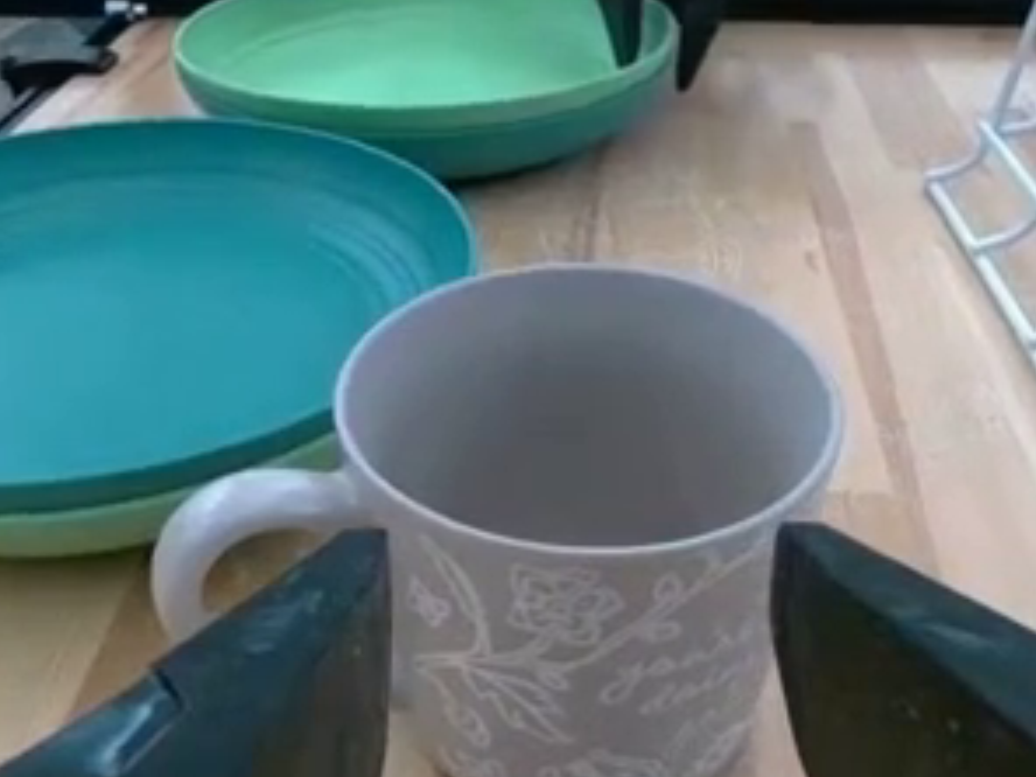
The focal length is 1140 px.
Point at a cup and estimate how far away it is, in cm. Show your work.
Pixel: (589, 418)
Endpoints: (410, 720), (644, 269)
Size in pixels = √((644 − 410)² + (720 − 269)²) = 508 px
Physical size ≈ 12.1 cm
Depth = focal length × physical size ÷ size in pixels = 1140 × 12.1 ÷ 508 = 27.2 cm
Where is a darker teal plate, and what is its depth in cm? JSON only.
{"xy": [43, 327], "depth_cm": 42.8}
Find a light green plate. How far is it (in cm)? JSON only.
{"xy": [113, 526], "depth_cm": 30.4}
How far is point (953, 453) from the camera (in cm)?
36.7
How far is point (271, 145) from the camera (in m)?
0.484
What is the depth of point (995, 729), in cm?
6.8
